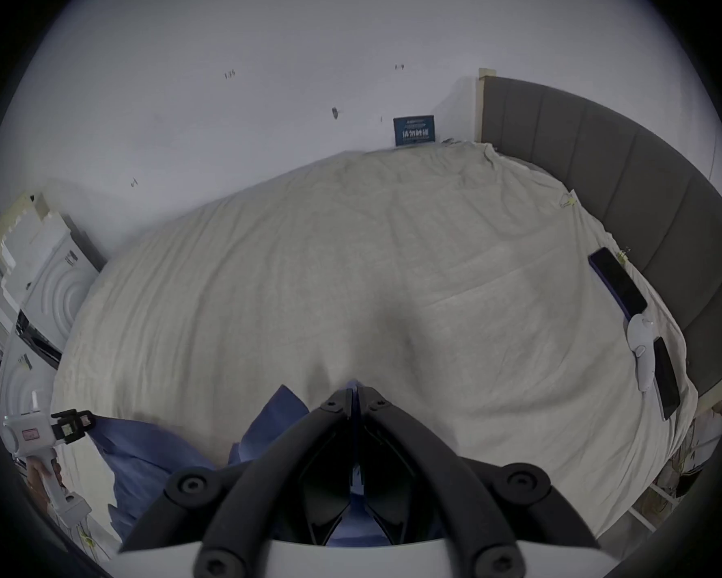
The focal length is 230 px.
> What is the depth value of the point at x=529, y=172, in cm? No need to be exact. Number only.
48
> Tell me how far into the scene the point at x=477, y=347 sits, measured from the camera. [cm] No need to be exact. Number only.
27
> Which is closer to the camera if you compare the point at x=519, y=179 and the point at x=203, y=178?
point at x=519, y=179
